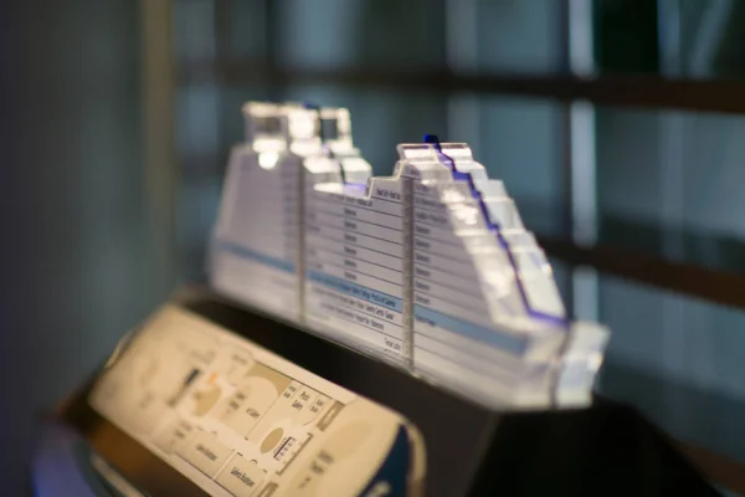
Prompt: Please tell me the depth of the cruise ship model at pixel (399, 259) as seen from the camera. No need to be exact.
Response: 123 centimeters

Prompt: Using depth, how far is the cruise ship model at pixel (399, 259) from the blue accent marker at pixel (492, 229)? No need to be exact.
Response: 13 centimeters

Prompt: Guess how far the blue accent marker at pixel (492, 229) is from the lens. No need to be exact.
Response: 112 centimeters

